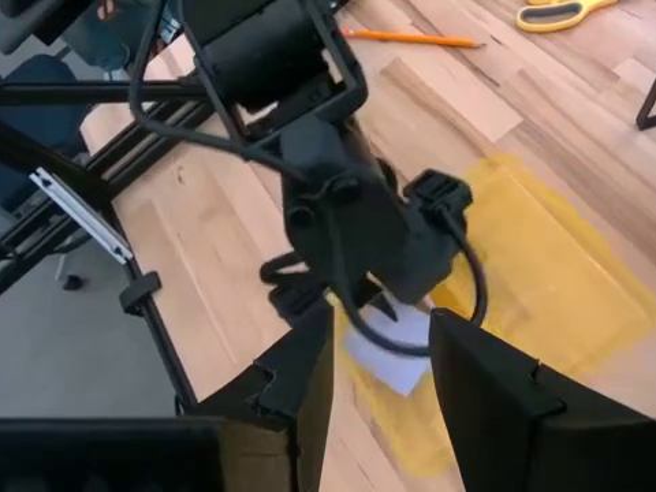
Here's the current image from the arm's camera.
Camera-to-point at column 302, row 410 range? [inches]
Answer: ~2.5 in
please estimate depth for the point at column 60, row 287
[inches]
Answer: ~74.0 in
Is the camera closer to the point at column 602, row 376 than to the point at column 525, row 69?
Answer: yes
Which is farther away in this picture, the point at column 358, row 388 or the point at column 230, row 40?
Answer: the point at column 358, row 388
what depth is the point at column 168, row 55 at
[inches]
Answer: ~28.3 in
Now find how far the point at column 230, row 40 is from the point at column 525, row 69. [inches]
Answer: ~14.7 in
